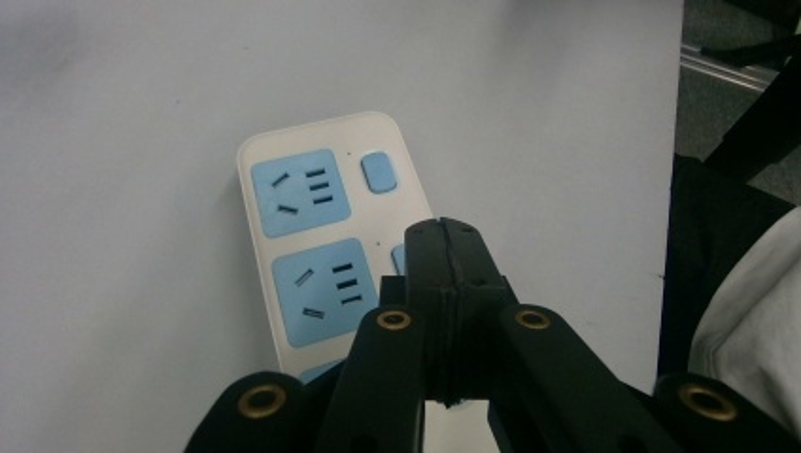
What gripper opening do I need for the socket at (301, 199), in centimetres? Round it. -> Looks like 3cm.
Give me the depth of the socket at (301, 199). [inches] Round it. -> Looks like 6in.
